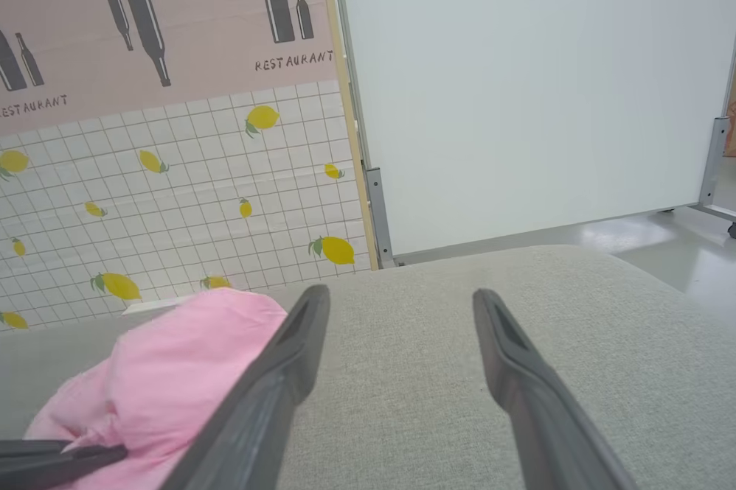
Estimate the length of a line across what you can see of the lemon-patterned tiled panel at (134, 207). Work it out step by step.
Real size ≈ 46.8 cm
Edge pixels: (119, 115), (149, 300)
Size in pixels = √((149 - 119)² + (300 - 115)²) = 187 px
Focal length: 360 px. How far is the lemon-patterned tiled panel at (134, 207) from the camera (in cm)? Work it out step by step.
Depth = focal length · real size / size in pixels = 360 · 46.8 / 187 = 90.1 cm
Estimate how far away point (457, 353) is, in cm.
30.9
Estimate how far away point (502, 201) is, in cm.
113.8
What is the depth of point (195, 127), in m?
0.82
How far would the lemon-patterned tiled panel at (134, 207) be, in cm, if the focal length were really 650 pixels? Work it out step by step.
Depth = focal length · real size / size in pixels = 650 · 46.8 / 187 = 162.7 cm
